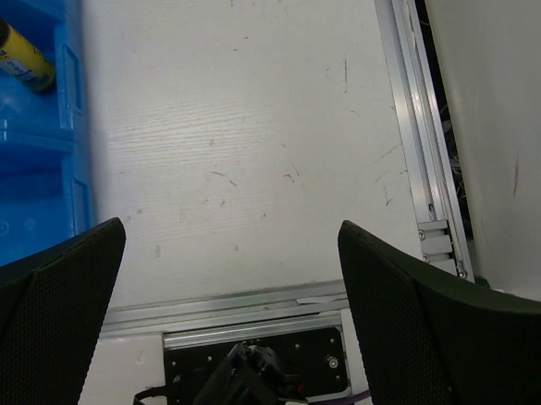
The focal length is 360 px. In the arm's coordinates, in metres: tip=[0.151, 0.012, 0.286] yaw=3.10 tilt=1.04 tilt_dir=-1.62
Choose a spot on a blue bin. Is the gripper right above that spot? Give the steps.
Blue bin: at (19, 187)
Where the gripper would land: (237, 238)
Gap right in the image ≈ -0.259 m
Gap up in the image ≈ 0.057 m
Image right, in the arm's axes = (cos(yaw), sin(yaw)) = (cos(3.10), sin(3.10)) = (-0.999, 0.042)
Image up, in the arm's axes = (-sin(yaw), cos(yaw)) = (-0.042, -0.999)
Move = gap right × image right + gap up × image up = -0.259 × (-0.999, 0.042) + 0.057 × (-0.042, -0.999) = (0.256, -0.068) m
Goal = tip + move = (0.151, 0.012) + (0.256, -0.068) = (0.407, -0.056) m
Length of the move = √(0.256² + (-0.068)²) = 0.265 m
Lined up (within 0.02 m)? 0.265 ≥ 0.02, so no
